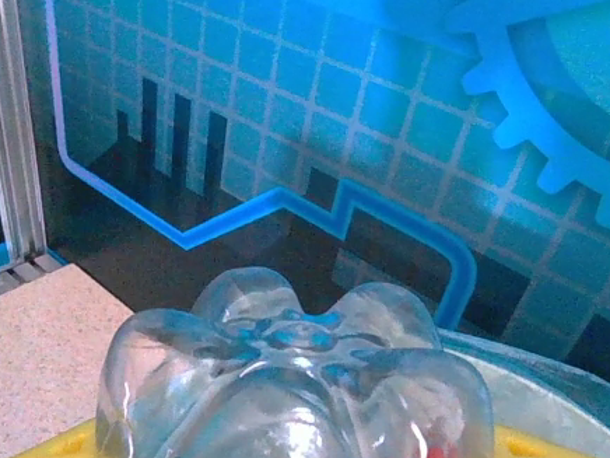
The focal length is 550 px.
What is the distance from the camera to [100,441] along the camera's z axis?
2.82 inches

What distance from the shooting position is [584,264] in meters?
0.320

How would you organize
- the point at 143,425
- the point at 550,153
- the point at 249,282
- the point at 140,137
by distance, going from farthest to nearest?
the point at 140,137, the point at 550,153, the point at 249,282, the point at 143,425

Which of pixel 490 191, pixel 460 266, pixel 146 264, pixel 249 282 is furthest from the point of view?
pixel 146 264

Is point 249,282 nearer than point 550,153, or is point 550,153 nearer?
point 249,282

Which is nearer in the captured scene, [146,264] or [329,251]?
[329,251]

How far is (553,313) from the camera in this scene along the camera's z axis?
13.44 inches

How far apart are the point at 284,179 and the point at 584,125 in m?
0.219

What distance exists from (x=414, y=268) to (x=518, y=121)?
4.93 inches

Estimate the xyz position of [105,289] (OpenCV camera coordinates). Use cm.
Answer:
(-25.2, 7.6, 68.2)

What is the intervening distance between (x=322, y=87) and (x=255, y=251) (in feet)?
0.547

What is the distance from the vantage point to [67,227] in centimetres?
69.1

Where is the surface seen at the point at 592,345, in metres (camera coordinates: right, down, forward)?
(0.175, 0.071, 0.333)

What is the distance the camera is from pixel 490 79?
31.7 cm

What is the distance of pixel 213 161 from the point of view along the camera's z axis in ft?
1.579

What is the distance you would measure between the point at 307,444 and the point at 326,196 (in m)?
0.360

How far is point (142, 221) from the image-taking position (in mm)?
582

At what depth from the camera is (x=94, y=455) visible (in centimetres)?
7.6

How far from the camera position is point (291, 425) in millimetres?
64

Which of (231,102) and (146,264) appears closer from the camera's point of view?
(231,102)

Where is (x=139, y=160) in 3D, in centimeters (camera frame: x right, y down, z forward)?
(-16.6, -6.8, 54.6)

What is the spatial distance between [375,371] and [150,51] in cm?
46.7
